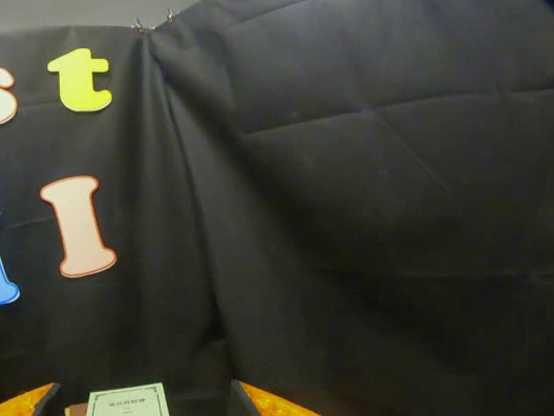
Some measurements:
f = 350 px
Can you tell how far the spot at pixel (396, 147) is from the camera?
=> 67.2 cm
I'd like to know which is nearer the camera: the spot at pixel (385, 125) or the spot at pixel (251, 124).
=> the spot at pixel (385, 125)
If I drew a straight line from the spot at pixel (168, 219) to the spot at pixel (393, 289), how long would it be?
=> 58.4 cm
